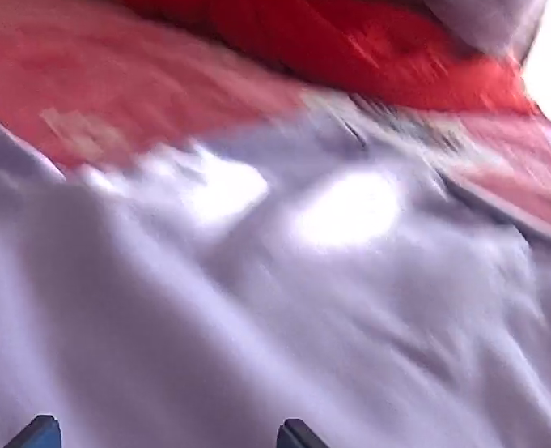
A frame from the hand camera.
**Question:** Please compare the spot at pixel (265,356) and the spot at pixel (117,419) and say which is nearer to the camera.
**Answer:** Going with the spot at pixel (117,419).

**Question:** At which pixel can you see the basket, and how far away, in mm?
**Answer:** The camera can't see the basket from here.

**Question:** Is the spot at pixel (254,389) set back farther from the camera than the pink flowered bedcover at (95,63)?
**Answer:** no

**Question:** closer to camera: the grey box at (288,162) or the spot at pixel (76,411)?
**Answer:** I can't spot any grey box.

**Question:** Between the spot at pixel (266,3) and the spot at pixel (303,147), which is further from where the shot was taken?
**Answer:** Farther: the spot at pixel (266,3)

